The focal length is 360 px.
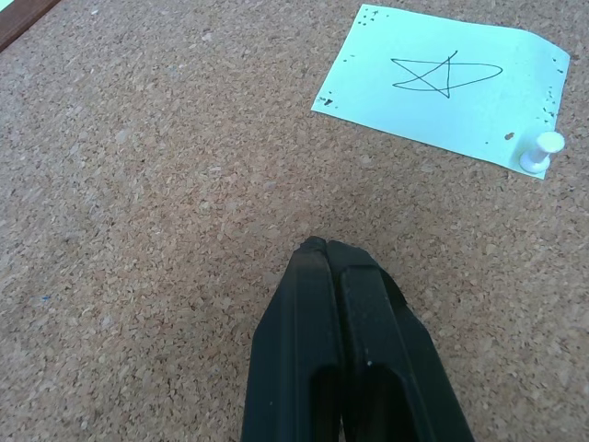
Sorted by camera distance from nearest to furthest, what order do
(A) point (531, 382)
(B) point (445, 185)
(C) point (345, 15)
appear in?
1. (A) point (531, 382)
2. (B) point (445, 185)
3. (C) point (345, 15)

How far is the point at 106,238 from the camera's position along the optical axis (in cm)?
11.7

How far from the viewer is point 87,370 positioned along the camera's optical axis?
10.2 cm

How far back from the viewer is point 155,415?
0.315 ft

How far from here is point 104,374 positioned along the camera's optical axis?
0.101 m

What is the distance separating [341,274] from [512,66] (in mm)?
105

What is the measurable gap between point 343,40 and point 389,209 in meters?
0.073

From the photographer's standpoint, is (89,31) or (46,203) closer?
(46,203)

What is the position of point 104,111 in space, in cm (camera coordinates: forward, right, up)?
(13.7, -7.3, 4.3)

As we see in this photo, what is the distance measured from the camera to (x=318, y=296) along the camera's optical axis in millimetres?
68

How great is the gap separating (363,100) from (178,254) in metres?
0.081

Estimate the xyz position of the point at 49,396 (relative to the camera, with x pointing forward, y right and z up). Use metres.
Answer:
(0.100, -0.069, -0.049)

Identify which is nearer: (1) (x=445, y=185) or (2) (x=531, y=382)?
(2) (x=531, y=382)

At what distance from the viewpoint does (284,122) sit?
12.7 cm

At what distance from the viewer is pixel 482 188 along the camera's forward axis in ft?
0.363

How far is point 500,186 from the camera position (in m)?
0.110

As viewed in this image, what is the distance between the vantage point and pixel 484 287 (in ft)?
0.327

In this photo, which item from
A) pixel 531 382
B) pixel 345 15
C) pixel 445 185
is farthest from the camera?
pixel 345 15

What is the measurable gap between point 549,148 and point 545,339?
51 mm

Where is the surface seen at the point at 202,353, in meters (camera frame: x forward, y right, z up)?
(0.101, -0.026, -0.036)

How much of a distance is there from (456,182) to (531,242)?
0.088 feet

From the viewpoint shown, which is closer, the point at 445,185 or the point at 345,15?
the point at 445,185

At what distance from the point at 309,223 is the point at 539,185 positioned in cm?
7.1
